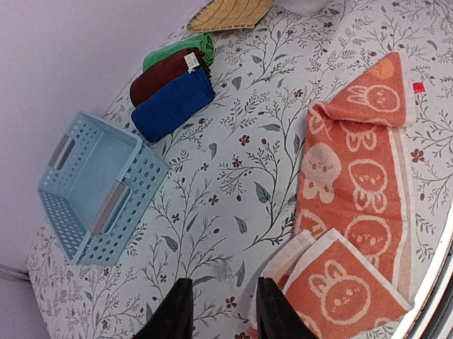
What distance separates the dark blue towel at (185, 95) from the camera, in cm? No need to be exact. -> ~36 cm
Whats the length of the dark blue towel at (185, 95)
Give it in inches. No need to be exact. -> ~6 in
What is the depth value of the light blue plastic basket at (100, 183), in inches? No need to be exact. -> ~17 in
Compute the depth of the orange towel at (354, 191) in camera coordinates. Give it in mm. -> ~223 mm
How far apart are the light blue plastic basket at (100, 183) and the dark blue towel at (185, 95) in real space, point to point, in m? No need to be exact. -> ~0.25 m
